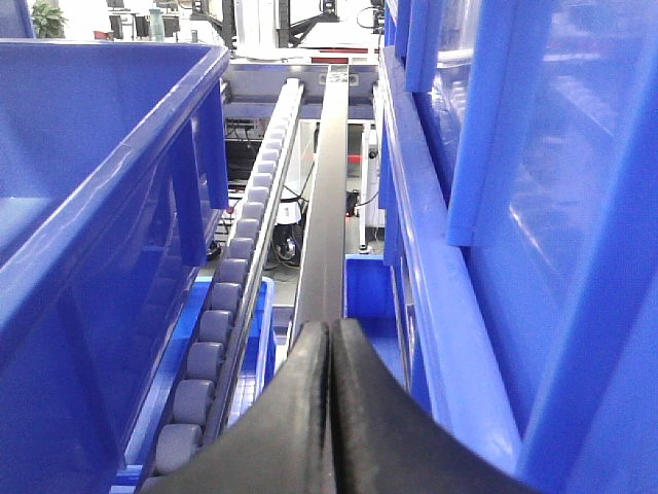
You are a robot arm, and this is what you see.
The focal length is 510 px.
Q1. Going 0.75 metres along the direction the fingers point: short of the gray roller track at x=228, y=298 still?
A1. No.

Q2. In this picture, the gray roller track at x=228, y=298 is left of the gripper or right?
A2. left

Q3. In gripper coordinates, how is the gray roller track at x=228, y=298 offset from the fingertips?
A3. 0.088 metres to the left, then 0.151 metres down, then 0.304 metres forward.

